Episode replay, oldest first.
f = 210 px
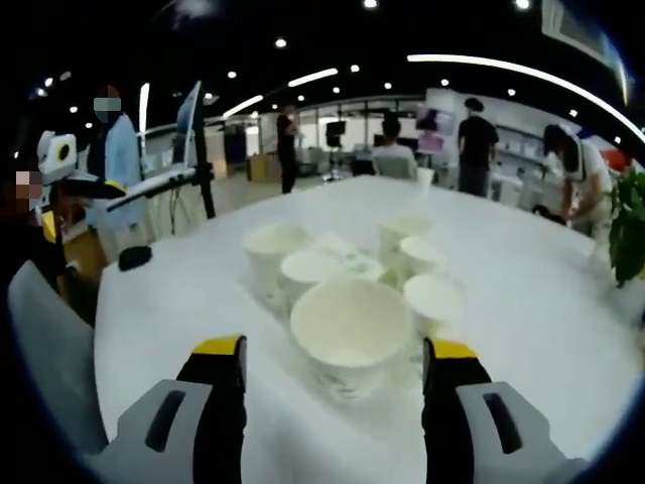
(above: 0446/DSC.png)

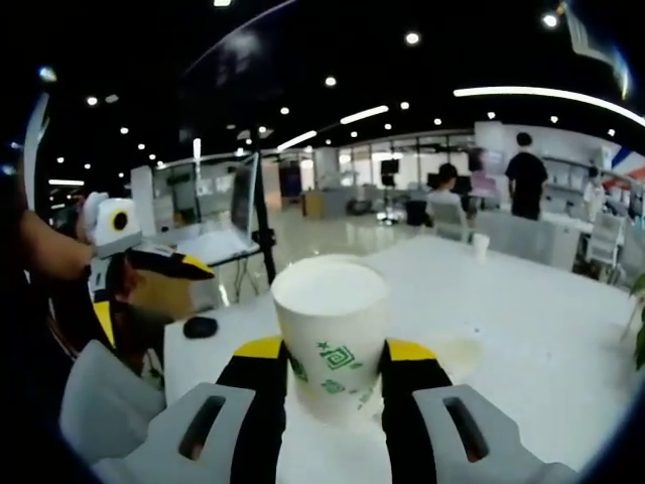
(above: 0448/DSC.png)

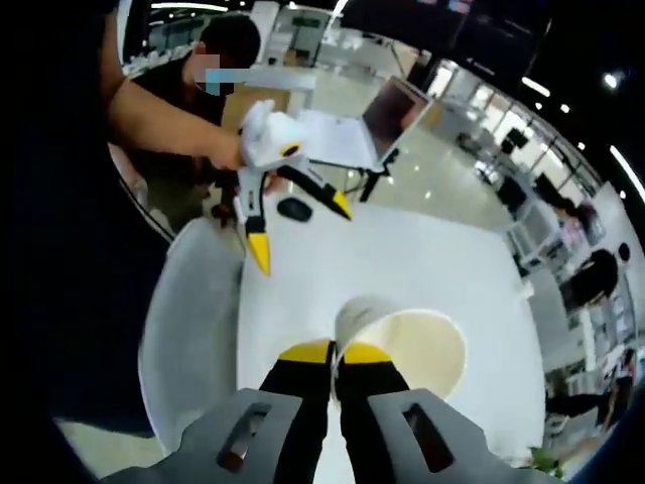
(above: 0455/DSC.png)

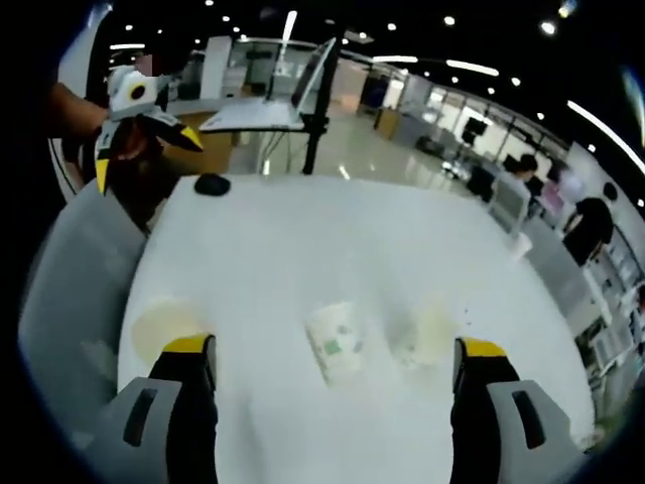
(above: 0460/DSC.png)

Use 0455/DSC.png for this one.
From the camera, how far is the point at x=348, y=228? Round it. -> Maybe 67 cm.
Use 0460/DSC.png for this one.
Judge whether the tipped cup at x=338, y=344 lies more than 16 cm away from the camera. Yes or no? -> Yes.
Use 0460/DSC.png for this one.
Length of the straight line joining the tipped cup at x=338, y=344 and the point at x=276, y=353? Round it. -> Straight line: 9 cm.
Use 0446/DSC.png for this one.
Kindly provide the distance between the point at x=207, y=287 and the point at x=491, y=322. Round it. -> 37 cm or so.
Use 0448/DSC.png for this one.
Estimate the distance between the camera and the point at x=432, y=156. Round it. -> 581 cm.
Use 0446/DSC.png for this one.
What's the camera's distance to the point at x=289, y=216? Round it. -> Close to 52 cm.
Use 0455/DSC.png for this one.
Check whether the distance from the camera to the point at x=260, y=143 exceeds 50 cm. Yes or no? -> No.
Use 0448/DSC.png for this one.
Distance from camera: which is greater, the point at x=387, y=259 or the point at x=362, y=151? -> That would be the point at x=362, y=151.
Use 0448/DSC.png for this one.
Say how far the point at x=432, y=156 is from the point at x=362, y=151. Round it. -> Best guess: 230 cm.
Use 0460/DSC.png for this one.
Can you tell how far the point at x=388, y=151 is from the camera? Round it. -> Maybe 437 cm.
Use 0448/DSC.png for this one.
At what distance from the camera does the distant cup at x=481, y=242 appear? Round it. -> Maybe 77 cm.
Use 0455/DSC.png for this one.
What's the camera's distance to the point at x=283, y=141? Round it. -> Maybe 22 cm.
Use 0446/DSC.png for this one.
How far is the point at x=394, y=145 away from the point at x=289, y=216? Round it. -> I get 188 cm.
